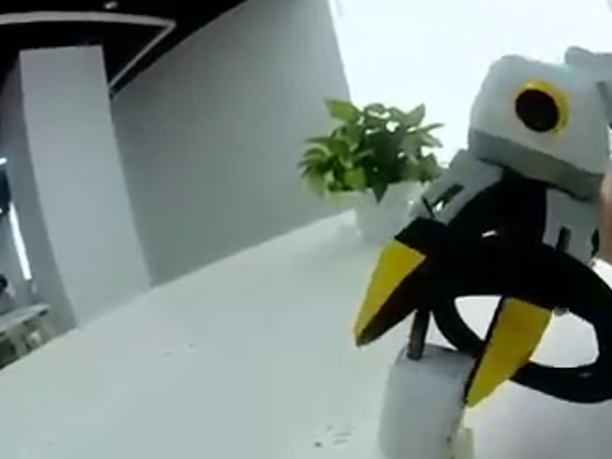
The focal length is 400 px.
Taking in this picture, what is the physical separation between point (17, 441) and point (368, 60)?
2.53m

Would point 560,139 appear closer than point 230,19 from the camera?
Yes

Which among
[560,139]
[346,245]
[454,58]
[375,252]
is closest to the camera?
[560,139]

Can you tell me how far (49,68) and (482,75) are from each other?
9.190 feet

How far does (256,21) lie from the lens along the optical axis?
264.2cm

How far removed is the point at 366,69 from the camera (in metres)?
2.38

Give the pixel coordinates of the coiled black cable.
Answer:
[558,334]

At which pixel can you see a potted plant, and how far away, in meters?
[368, 161], 0.896 meters

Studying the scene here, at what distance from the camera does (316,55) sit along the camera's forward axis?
248.8 centimetres

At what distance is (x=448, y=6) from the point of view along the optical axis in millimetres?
2011

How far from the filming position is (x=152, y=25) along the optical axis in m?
2.74

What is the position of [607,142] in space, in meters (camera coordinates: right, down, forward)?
(0.142, -0.053, 0.150)

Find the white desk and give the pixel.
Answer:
(109, 458)

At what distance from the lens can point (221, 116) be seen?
2.97 metres

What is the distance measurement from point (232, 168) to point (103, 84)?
49.35 inches

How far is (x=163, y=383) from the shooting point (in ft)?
1.30

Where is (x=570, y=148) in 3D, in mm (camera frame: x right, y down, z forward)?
(127, -49, 163)

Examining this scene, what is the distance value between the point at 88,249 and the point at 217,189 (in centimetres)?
112.8

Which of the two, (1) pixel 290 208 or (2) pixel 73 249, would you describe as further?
(1) pixel 290 208

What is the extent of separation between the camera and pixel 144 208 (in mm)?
3645

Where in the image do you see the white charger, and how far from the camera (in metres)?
[418,415], 0.151 metres
